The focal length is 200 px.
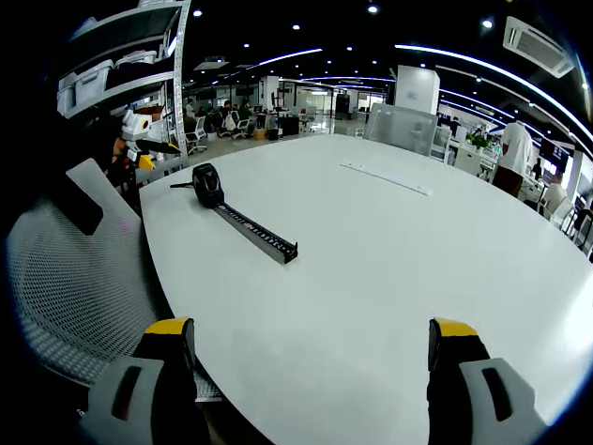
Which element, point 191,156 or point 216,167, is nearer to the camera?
point 216,167

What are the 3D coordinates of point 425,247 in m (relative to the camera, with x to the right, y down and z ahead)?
(0.223, 0.042, 0.291)

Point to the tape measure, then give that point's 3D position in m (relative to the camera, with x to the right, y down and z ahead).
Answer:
(205, 183), at (-0.191, -0.083, 0.383)

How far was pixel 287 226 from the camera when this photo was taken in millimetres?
346

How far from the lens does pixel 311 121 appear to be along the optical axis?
528.2 centimetres

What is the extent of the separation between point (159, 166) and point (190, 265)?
1.052 metres

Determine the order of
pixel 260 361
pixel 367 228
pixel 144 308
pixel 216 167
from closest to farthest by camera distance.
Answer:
pixel 260 361 → pixel 144 308 → pixel 367 228 → pixel 216 167

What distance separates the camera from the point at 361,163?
656 mm

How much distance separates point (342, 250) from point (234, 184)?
352 mm

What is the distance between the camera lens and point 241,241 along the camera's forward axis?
1.026ft

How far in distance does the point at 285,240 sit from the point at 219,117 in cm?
555.7

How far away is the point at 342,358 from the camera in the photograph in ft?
0.520

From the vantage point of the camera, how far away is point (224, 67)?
4.428 metres

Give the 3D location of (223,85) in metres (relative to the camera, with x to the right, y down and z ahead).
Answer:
(-2.459, -4.536, 5.146)

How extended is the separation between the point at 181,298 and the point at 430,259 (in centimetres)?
37.3

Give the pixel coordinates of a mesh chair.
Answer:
(74,280)

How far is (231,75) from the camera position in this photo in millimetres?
5052

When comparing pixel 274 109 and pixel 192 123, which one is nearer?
pixel 192 123

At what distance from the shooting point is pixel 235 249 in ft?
0.974
